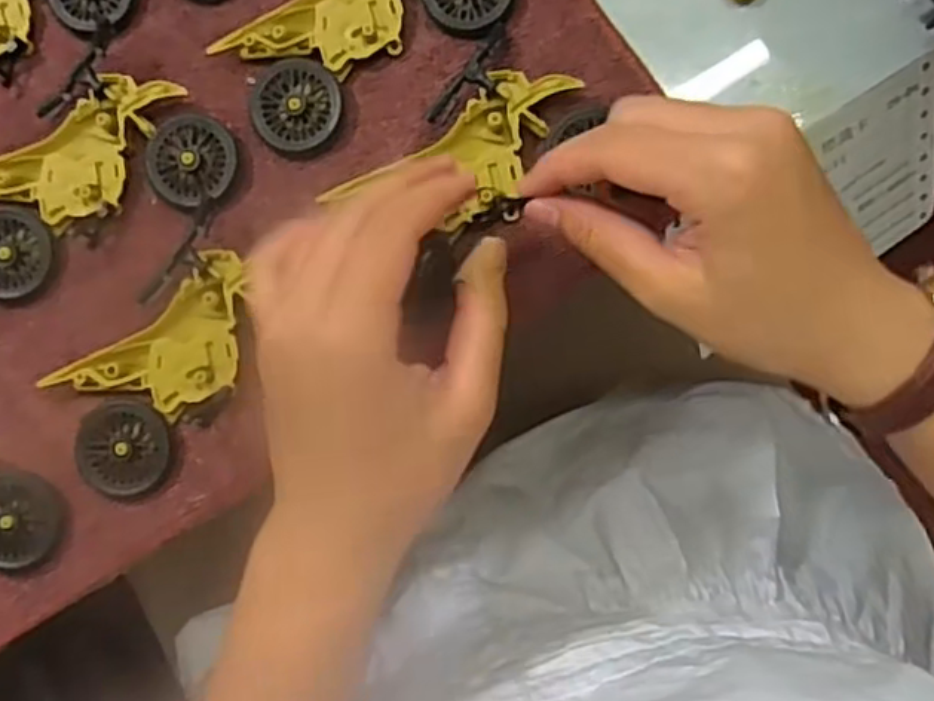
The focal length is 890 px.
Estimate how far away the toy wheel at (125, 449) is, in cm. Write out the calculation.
Endpoints: (125, 397), (125, 501)
Physical size ~ 4.0 cm
Apparent size = 501 - 397 = 104 px
Depth = focal length * physical size / apparent size = 890 * 4.0 / 104 = 34.2 cm
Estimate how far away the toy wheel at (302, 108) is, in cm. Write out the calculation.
Endpoints: (296, 58), (296, 158)
Physical size ~ 4.0 cm
Apparent size = 158 - 58 = 100 px
Depth = focal length * physical size / apparent size = 890 * 4.0 / 100 = 35.6 cm
